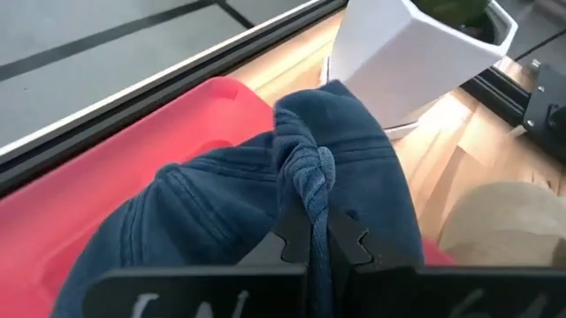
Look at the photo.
Less than 300 mm from the camera: is that where point (369, 160) is? Yes or no? Answer: Yes.
Determine whether point (318, 205) or the red tray at (133, 150) is closer to the camera. Answer: Point (318, 205).
What's the as-the-crow-flies distance from point (162, 124) to the red tray at (133, 150)? A rough figure will do. Answer: 26 mm.
Next, the distance between point (284, 237) and point (69, 81). A rough figure will do. Answer: 1554 mm.
Depth ordering question: point (284, 237) in front of point (407, 162) relative to the camera? Yes or no? Answer: Yes.
